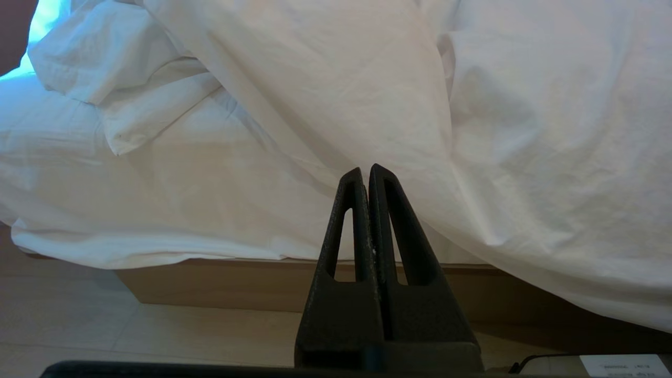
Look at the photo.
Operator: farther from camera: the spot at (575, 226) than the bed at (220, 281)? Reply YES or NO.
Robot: NO
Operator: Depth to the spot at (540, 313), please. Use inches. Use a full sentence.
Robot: Along the camera's viewing axis, the spot at (540, 313) is 26.4 in out.
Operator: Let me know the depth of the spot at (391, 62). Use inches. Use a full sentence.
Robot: The spot at (391, 62) sits 13.6 in from the camera.
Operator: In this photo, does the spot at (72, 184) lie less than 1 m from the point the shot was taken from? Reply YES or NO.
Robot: YES
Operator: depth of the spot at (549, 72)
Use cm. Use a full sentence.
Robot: The spot at (549, 72) lies at roughly 34.9 cm from the camera.
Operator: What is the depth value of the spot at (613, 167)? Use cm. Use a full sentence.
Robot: The camera sees the spot at (613, 167) at a depth of 33.3 cm.
